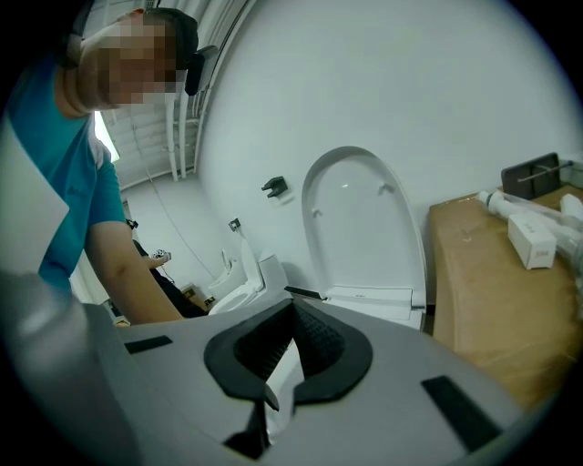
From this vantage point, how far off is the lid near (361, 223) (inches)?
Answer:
16.2
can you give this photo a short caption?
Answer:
gripper facing a toilet with its seat up
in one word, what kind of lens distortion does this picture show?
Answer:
fisheye
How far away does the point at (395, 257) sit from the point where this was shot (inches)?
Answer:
13.8
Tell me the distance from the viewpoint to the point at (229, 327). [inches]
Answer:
2.5
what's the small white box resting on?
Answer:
it's sitting on top of a brown cardboard box.
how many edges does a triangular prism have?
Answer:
a triangular prism has nine edges.
